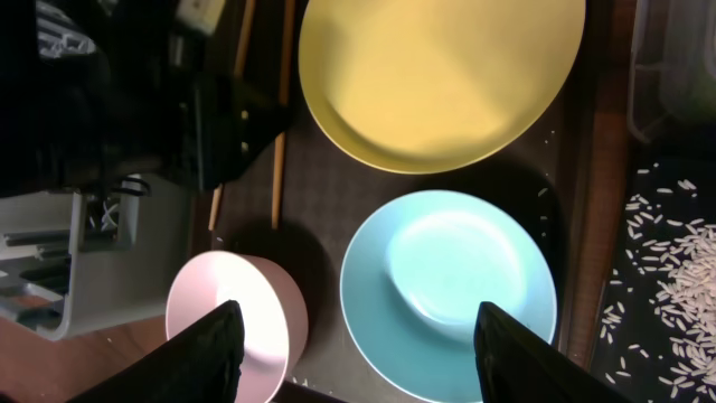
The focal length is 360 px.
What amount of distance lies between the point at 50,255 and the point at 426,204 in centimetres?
35.8

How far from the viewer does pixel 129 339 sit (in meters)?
0.380

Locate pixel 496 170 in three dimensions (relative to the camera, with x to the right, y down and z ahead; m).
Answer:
(0.091, -0.019, 0.233)

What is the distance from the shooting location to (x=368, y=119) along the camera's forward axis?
0.877 ft

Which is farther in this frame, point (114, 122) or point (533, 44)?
point (533, 44)

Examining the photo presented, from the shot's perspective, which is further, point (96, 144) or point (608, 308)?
point (608, 308)

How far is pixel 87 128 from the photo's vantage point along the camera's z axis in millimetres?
169

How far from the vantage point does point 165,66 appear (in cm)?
19.8

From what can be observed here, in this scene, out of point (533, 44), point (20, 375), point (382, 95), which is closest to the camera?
point (533, 44)

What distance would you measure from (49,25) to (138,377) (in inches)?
20.59

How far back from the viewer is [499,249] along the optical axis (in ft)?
0.741

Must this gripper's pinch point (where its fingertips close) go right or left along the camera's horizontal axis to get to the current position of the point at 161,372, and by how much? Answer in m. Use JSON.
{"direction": "left", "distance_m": 0.034}

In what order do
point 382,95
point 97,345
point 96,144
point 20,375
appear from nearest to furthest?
point 96,144 → point 382,95 → point 97,345 → point 20,375

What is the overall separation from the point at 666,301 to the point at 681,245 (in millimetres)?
32

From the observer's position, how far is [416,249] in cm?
25.2

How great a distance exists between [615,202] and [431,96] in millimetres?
129

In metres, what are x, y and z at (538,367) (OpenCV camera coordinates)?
(0.033, 0.030, 0.064)

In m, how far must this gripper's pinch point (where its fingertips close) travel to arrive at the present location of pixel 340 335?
0.194

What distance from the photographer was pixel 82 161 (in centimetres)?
17.2

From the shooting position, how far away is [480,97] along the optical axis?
23.5cm

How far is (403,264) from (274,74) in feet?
0.615

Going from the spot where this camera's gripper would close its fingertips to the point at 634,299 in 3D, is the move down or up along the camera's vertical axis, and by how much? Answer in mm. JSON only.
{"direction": "down", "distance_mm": 21}

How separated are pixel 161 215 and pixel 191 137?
14.4cm

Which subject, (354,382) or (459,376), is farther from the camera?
(354,382)

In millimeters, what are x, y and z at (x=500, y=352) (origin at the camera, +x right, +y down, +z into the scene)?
(32, 33, 79)

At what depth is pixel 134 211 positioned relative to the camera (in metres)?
0.293

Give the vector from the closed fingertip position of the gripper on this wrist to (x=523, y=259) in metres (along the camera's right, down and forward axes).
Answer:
(0.097, -0.001, 0.114)
